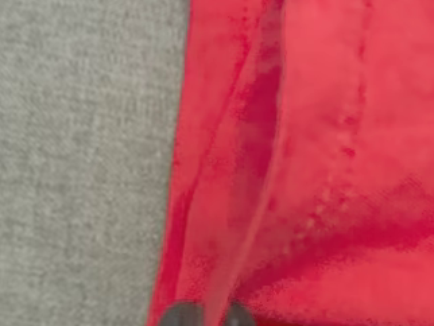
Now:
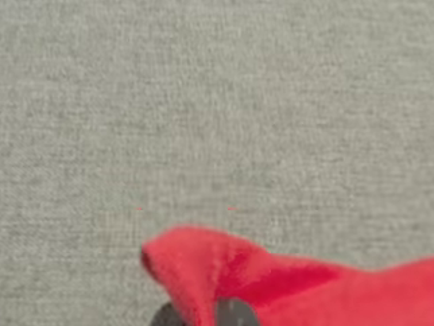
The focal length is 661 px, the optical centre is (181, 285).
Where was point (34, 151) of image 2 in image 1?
out of view
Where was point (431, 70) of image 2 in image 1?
out of view
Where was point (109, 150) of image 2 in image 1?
out of view
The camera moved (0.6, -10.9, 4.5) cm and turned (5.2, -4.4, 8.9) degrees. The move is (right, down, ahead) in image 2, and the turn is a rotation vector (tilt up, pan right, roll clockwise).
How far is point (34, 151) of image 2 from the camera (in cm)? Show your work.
Same point in image 1: out of view, so can't triangulate
Depth by eye ≈ 16.0 cm
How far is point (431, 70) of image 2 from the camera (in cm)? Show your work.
Same point in image 1: out of view, so can't triangulate
Depth by eye ≈ 19.1 cm
